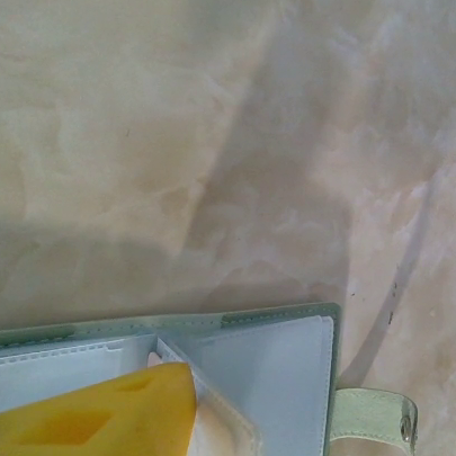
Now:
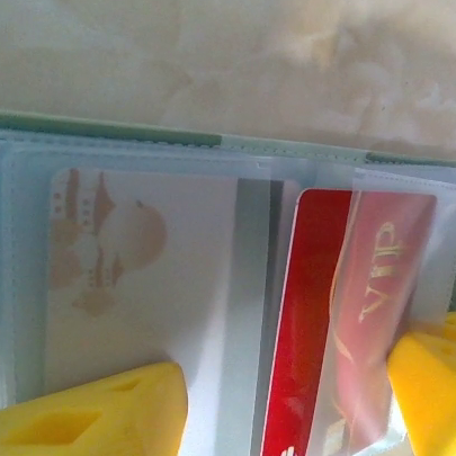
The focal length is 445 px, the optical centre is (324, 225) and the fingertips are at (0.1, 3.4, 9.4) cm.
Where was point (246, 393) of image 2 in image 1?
out of view
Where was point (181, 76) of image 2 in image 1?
[28, 242]
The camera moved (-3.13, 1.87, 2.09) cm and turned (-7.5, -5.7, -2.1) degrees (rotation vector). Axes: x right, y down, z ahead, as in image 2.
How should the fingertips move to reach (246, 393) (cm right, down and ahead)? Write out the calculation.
Match in image 1: out of view, so can't triangulate
Estimated depth ≈ 10.5 cm
Right of the camera = (x - centre x) × depth / focal length = (246 - 324) × 10.5 / 445 = -1.8 cm
Down from the camera = (y - centre y) × depth / focal length = (393 - 225) × 10.5 / 445 = 4.0 cm
Offset = (right, down, depth) - fingertips = (-1.8, 4.0, 10.5) - (0.1, 3.4, 9.4) = (-1.9, 0.6, 1.1) cm
Is that point where the fingertips would close? maybe
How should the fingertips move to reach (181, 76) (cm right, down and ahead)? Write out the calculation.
Match in image 1: (28, 242)
Lens distortion: small
With the camera's turn undone = (28, 242) rotated by (7.5, 5.7, 2.1) degrees = (87, 175)
Parallax in y = 175 - 76 = 99 px
Pixels from centre = 175 - 225 = -50 px
Depth = (focal length × move down - pixels from centre × move ahead) / parallax = (445 × 1.87 - (-50) × 2.09) / 99 = (832.15 - (-104.5)) / 99 = 936.65 / 99 = 9.5 cm
Right of the camera = (x - centre x) × depth / focal length = (181 - 324) × 9.5 / 445 = -3.1 cm
Down from the camera = (y - centre y) × depth / focal length = (76 - 225) × 9.5 / 445 = -3.2 cm
Offset = (right, down, depth) - fingertips = (-3.1, -3.2, 9.5) - (0.1, 3.4, 9.4) = (-3.2, -6.6, 0.1) cm
Is that point where the fingertips would close? no
